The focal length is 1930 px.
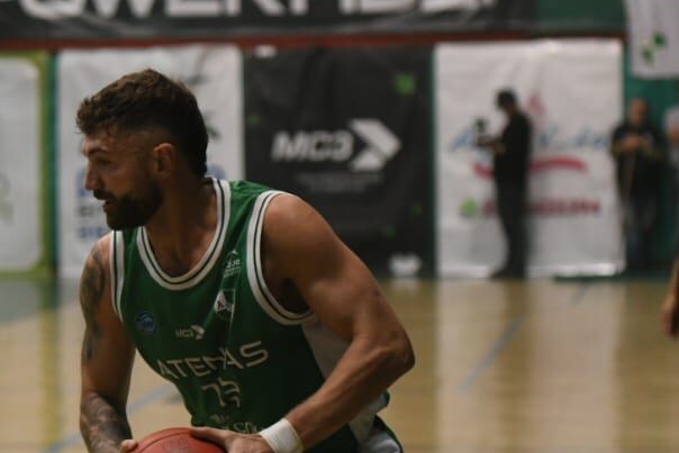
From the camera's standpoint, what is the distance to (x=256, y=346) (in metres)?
4.22

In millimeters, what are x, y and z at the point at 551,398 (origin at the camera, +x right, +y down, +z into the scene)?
(1306, 1063, 11995)

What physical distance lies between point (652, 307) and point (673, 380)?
4742 millimetres

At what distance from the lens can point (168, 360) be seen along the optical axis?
4302 mm

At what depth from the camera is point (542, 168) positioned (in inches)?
842

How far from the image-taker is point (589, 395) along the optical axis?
12138mm

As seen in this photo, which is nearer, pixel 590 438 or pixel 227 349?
pixel 227 349

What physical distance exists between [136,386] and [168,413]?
1.22 meters

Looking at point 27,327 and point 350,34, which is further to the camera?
point 350,34

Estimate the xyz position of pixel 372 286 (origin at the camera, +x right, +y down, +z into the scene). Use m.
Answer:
(0.07, 0.13, 4.18)

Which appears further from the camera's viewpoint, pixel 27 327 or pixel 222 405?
pixel 27 327

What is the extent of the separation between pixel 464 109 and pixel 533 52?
3.18 ft

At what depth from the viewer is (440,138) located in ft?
71.0

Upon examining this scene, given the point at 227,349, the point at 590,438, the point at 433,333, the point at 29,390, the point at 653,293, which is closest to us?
the point at 227,349

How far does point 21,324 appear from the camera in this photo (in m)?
16.7

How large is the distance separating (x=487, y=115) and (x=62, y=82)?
479 cm

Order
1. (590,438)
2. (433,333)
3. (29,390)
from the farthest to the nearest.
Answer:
(433,333), (29,390), (590,438)

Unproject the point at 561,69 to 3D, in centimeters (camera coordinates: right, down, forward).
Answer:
(242, -172, 2134)

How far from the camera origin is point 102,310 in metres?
4.41

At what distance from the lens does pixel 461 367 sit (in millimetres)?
13501

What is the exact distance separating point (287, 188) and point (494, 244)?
2.40 m

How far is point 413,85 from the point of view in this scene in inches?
855

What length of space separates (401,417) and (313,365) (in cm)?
704
